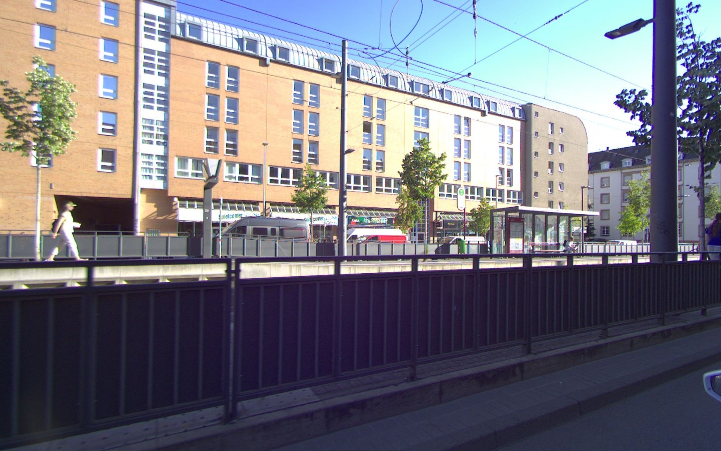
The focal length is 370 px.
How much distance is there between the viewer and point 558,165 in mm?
54802

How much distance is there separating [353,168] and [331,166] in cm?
254

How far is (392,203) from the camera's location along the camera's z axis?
41188 millimetres

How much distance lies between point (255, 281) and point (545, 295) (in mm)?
8505

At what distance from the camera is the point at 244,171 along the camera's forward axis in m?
39.2

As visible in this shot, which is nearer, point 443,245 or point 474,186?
point 443,245

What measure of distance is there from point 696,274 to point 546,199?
53.5 metres

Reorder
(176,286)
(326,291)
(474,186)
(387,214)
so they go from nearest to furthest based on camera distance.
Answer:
1. (326,291)
2. (176,286)
3. (387,214)
4. (474,186)

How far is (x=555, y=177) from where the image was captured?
2127 inches

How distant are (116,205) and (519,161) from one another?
51.4 metres

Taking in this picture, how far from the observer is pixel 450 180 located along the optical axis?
45370 millimetres

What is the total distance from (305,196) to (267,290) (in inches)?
845

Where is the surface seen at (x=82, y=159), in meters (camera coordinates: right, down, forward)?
(-21.19, -5.00, 27.93)

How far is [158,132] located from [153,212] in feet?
21.1

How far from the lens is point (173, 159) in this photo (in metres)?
31.0

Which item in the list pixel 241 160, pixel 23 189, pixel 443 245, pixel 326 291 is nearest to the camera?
pixel 326 291

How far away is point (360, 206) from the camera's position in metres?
46.6

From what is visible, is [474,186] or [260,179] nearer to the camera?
[260,179]

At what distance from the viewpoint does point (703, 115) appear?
7458 millimetres

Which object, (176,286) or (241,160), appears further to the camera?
(241,160)

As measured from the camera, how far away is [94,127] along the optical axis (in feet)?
92.8

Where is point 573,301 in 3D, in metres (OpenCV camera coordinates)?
(2.37, 0.79, 4.16)

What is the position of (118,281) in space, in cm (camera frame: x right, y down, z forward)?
(-641, 134, 966)
